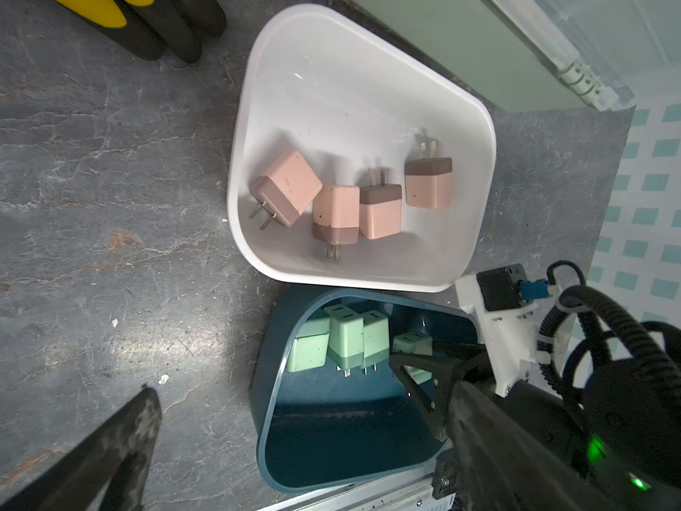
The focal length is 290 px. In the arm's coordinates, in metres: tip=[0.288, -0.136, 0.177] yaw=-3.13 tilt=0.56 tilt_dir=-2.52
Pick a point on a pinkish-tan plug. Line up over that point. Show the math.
Pinkish-tan plug: at (288, 184)
Where the gripper would land: (210, 286)
Gap right in the image: about 0.058 m
Gap up in the image: about 0.077 m
Image right, in the arm's axes = (cos(yaw), sin(yaw)) = (cos(-3.13), sin(-3.13)) = (-1.000, -0.012)
Image up, in the arm's axes = (-sin(yaw), cos(yaw)) = (0.012, -1.000)
Move = gap right * image right + gap up * image up = 0.058 * (-1.000, -0.012) + 0.077 * (0.012, -1.000) = (-0.057, -0.078) m
New position = tip + move = (0.288, -0.136) + (-0.057, -0.078) = (0.231, -0.214) m
Length of the move = sqrt((-0.057)^2 + (-0.078)^2) = 0.097 m
Lined up before the move (within 0.02 m)? 0.097 >= 0.02, so no
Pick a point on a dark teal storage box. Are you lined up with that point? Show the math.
Dark teal storage box: at (342, 429)
Where the gripper would land: (210, 286)
Gap right in the image: about 0.126 m
Gap up in the image: about -0.159 m
Image right, in the arm's axes = (cos(yaw), sin(yaw)) = (cos(-3.13), sin(-3.13)) = (-1.000, -0.012)
Image up, in the arm's axes = (-sin(yaw), cos(yaw)) = (0.012, -1.000)
Move = gap right * image right + gap up * image up = 0.126 * (-1.000, -0.012) + (-0.159) * (0.012, -1.000) = (-0.128, 0.157) m
New position = tip + move = (0.288, -0.136) + (-0.128, 0.157) = (0.160, 0.021) m
Length of the move = sqrt((-0.128)^2 + 0.157^2) = 0.203 m
Lined up (within 0.02 m)? 0.203 >= 0.02, so no
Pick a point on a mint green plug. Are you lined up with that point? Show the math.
Mint green plug: at (345, 350)
Where the gripper would land: (210, 286)
Gap right in the image: about 0.114 m
Gap up in the image: about -0.065 m
Image right, in the arm's axes = (cos(yaw), sin(yaw)) = (cos(-3.13), sin(-3.13)) = (-1.000, -0.012)
Image up, in the arm's axes = (-sin(yaw), cos(yaw)) = (0.012, -1.000)
Move = gap right * image right + gap up * image up = 0.114 * (-1.000, -0.012) + (-0.065) * (0.012, -1.000) = (-0.115, 0.064) m
New position = tip + move = (0.288, -0.136) + (-0.115, 0.064) = (0.173, -0.072) m
Length of the move = sqrt((-0.115)^2 + 0.064^2) = 0.132 m
Lined up (within 0.02 m)? 0.132 >= 0.02, so no
